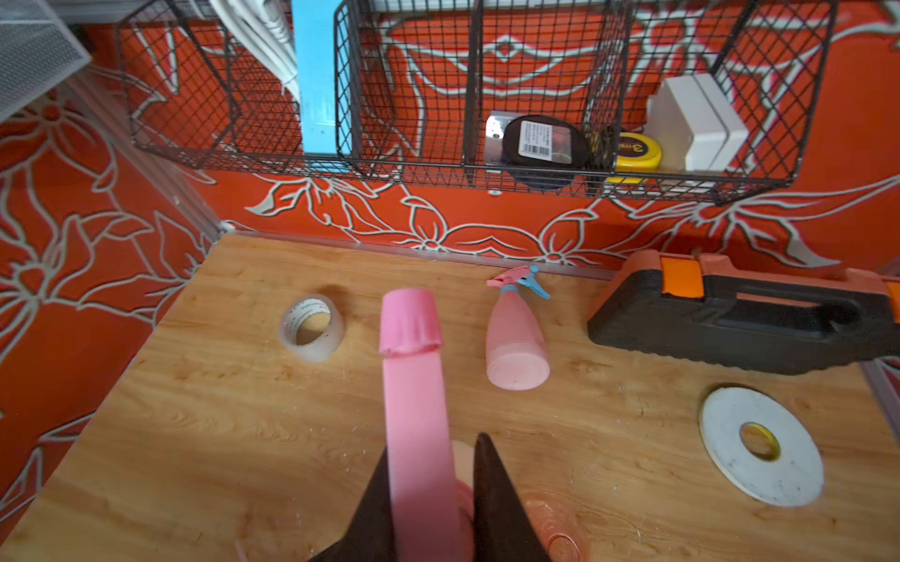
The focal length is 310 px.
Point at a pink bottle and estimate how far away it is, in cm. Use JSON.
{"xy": [516, 341], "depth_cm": 41.0}
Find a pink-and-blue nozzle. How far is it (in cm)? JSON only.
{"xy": [519, 277], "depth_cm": 54.2}
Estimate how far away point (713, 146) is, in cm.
23.8
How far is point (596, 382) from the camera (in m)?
0.456
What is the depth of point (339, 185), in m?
0.555
